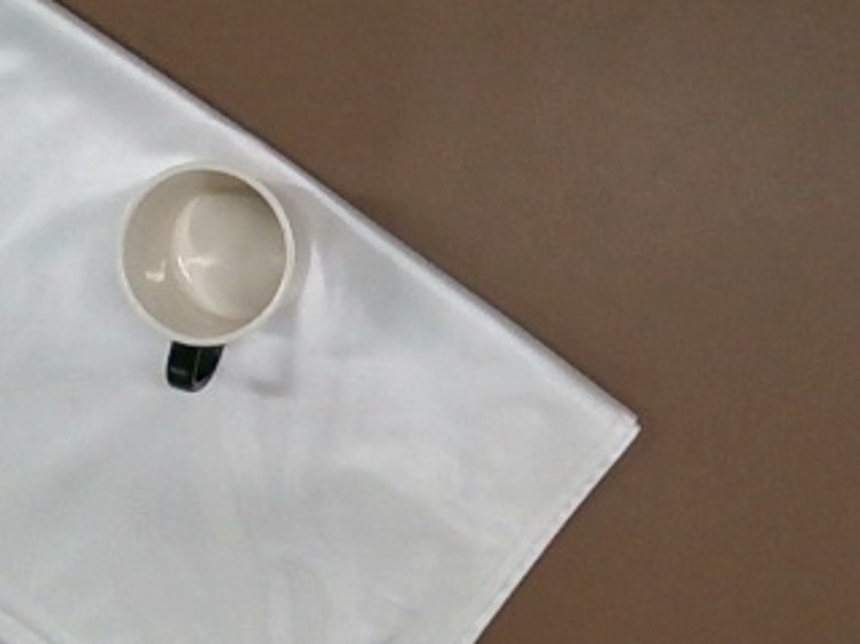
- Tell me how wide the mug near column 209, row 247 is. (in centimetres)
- 10.1 cm.
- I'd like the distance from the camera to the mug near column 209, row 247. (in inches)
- 24.5 in.
